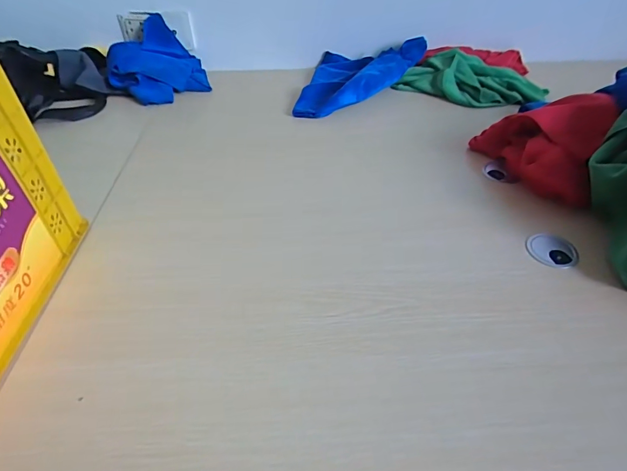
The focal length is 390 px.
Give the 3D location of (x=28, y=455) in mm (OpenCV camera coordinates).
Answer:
(-267, 206, 361)

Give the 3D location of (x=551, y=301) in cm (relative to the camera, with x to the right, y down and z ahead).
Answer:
(34.3, 9.5, 55.6)

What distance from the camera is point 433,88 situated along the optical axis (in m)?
0.982

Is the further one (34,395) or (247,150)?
(247,150)

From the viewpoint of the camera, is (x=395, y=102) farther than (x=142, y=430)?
Yes

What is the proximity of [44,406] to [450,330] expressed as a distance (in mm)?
458

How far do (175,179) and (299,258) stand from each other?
11.73 inches

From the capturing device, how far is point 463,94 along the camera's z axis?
958mm

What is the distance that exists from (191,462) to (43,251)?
1.134 feet

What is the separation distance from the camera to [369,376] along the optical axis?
0.429 meters

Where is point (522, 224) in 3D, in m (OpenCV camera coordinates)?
(0.325, -0.016, 0.599)

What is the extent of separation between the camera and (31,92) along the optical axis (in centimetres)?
91.1

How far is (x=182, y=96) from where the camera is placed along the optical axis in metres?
0.984

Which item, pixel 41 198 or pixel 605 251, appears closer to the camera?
pixel 41 198

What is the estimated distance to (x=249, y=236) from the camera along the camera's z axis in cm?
73.1

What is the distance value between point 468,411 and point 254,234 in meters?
0.468

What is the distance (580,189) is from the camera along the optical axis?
616 millimetres

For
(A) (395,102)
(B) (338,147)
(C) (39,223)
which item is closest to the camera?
(C) (39,223)

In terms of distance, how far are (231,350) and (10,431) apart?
219 mm

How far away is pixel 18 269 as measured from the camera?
46.6 cm

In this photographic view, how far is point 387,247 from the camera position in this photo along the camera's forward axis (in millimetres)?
627

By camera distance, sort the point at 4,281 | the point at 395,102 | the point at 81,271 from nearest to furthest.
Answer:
the point at 4,281 < the point at 81,271 < the point at 395,102

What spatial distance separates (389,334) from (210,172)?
505 millimetres
